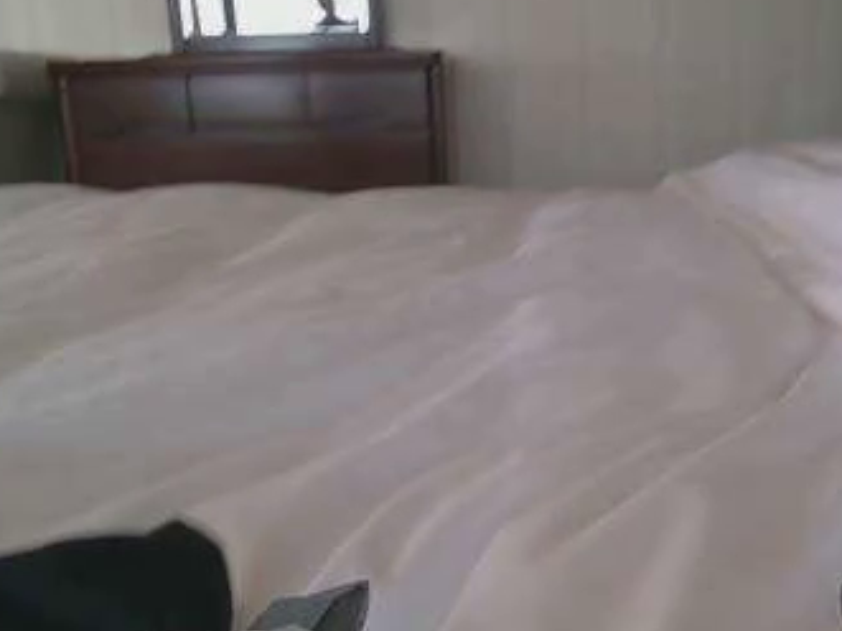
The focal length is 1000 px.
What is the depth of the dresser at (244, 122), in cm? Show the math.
True size: about 114.1 cm
Edge pixels: (62, 122), (443, 122)
Apparent size = 443 - 62 = 381 px
Distance = focal length * true size / apparent size = 1000 * 114.1 / 381 = 299.5 cm
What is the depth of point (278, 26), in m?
3.33
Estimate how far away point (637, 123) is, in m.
3.48
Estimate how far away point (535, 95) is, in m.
3.45
